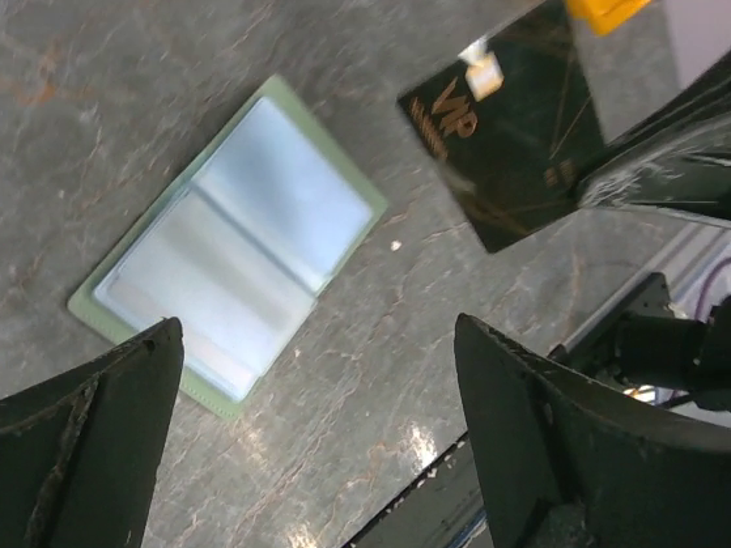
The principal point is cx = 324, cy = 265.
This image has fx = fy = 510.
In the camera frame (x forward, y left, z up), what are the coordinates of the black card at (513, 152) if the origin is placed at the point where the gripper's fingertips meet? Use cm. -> (2.4, -6.6, 5.8)
